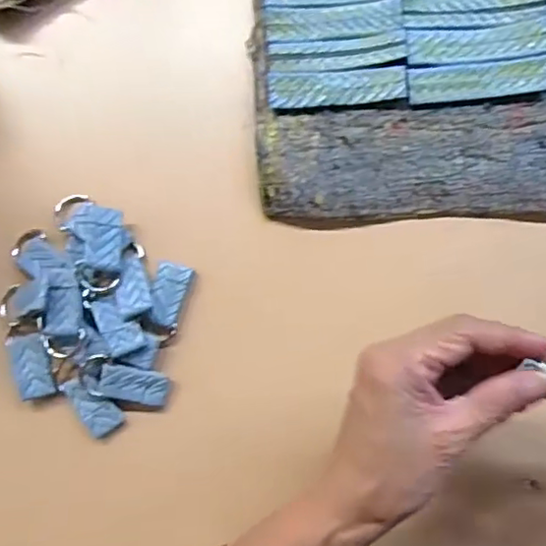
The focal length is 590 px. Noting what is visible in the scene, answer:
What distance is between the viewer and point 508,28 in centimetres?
33.3

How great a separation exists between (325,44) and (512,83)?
10.6 cm

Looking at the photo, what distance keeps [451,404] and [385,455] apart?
36 mm

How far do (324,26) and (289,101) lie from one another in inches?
1.93

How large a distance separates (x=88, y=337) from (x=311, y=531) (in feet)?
0.551

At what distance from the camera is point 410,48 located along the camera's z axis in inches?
13.27

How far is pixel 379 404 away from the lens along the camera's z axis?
0.238m

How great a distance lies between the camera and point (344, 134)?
34.3 cm

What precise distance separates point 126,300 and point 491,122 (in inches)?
9.01

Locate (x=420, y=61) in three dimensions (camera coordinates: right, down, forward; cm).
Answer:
(8.4, -11.6, 33.7)

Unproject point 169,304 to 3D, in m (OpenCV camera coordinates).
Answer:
(-0.058, 0.020, 0.345)

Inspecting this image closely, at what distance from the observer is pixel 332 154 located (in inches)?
13.48

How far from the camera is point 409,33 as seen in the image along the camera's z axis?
34.0 centimetres

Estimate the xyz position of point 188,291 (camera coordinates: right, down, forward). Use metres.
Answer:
(-0.047, 0.012, 0.346)

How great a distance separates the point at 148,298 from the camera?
0.342 m

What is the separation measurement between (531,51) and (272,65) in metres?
0.144

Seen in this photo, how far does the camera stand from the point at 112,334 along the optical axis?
0.332 metres

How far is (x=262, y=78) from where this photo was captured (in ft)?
1.144
